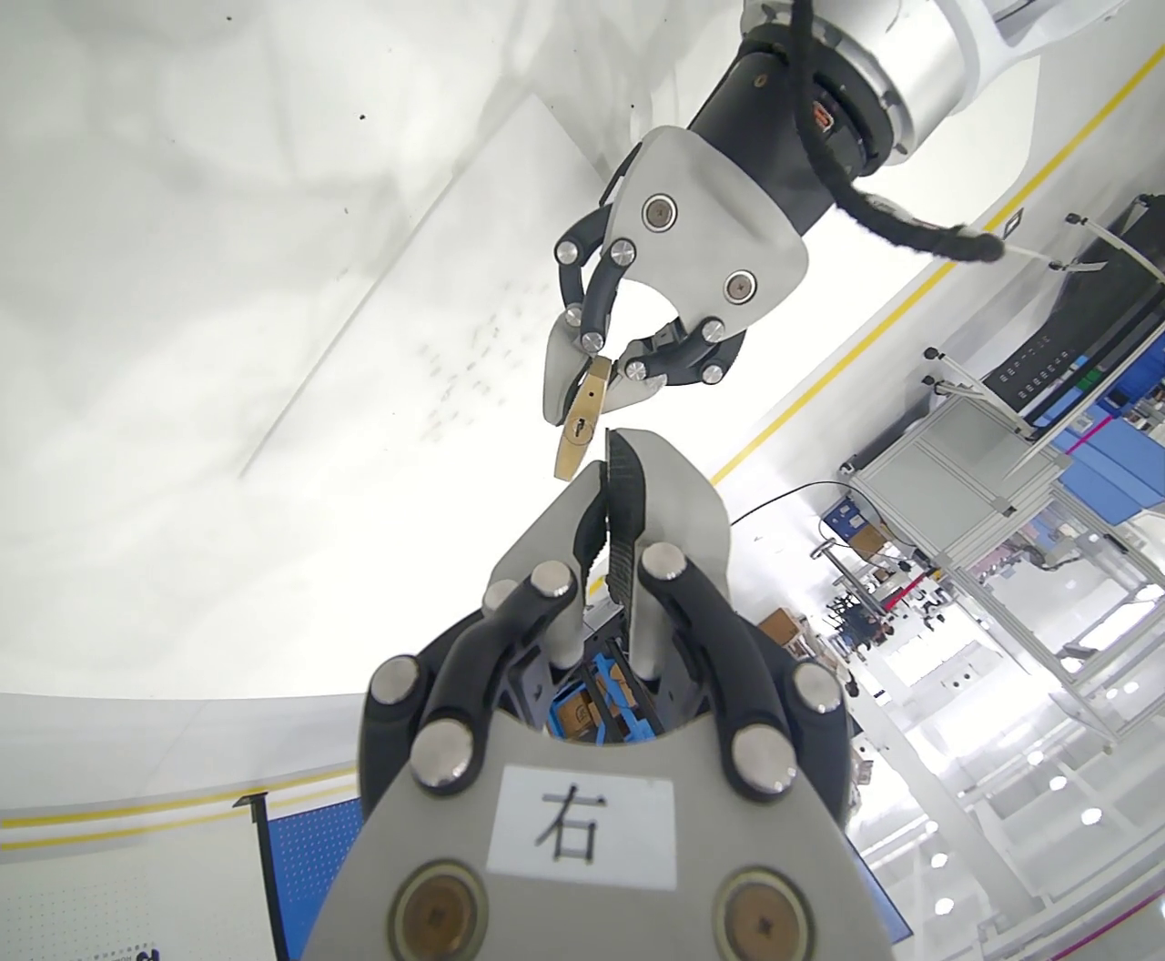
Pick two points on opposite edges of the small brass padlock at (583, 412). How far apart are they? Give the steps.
Real span ≈ 5.3 cm
Edge pixels: (561, 479), (602, 356)
Span in pixels = √((602 − 561)² + (479 − 356)²) = 130 px
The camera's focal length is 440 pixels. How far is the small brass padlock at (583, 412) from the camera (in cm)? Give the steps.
Depth = focal length × real span ÷ span in pixels = 440 × 5.3 ÷ 130 = 17.9 cm
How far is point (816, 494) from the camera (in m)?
3.155
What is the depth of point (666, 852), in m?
0.049
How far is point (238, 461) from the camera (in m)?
0.270
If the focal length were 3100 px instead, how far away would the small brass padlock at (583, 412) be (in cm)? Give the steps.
Depth = focal length × real span ÷ span in pixels = 3100 × 5.3 ÷ 130 = 126.4 cm
